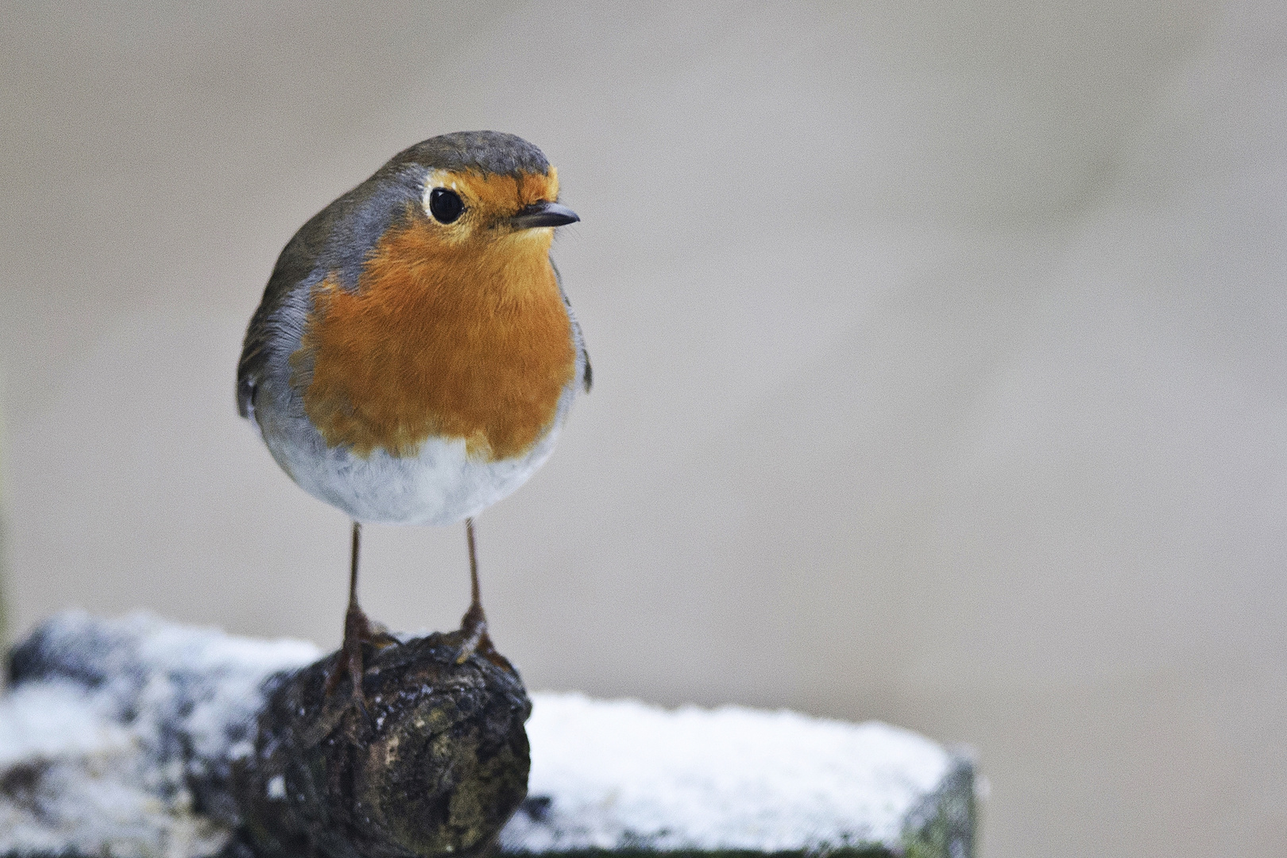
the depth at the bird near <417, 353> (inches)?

About 14.8 in

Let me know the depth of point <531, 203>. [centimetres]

About 36.1 cm

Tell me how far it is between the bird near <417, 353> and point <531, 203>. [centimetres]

About 4.0 cm

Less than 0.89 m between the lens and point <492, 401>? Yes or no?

Yes

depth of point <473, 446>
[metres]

About 0.381 m

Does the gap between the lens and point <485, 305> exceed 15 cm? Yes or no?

Yes

